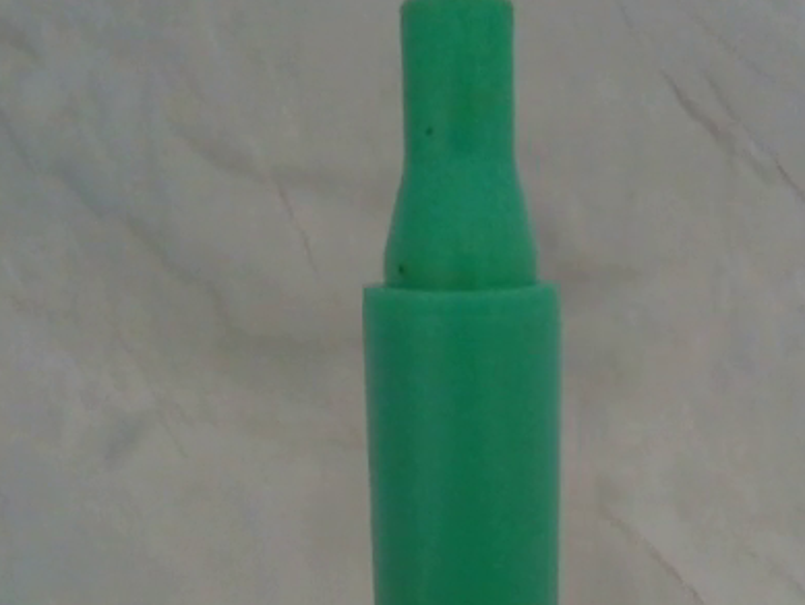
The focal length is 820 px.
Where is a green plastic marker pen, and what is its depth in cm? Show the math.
Pixel: (462, 322)
Edges: (369, 421), (557, 421)
Size in pixels = 557 - 369 = 188 px
Actual size: about 1.3 cm
Distance = focal length * actual size / size in pixels = 820 * 1.3 / 188 = 5.7 cm
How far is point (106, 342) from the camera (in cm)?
13.0
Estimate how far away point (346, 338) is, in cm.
13.0
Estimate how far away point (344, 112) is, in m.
0.125
